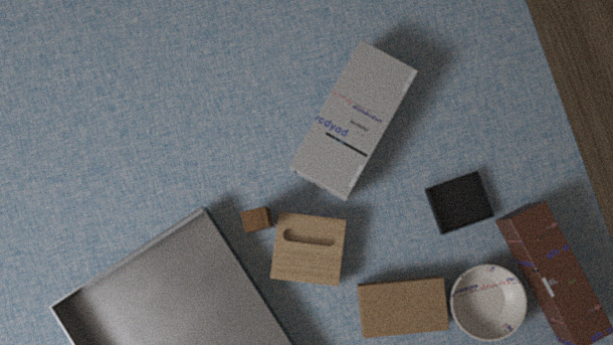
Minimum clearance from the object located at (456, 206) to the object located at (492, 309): 2 inches
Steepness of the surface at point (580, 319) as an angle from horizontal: 0 degrees
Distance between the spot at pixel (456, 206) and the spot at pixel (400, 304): 5 inches
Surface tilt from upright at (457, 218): 90 degrees
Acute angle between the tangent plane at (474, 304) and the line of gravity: 90 degrees
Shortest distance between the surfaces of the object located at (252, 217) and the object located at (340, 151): 2 inches
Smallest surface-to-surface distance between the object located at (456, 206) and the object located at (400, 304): 2 inches
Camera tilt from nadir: 7 degrees
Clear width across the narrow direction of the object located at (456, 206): 2 inches
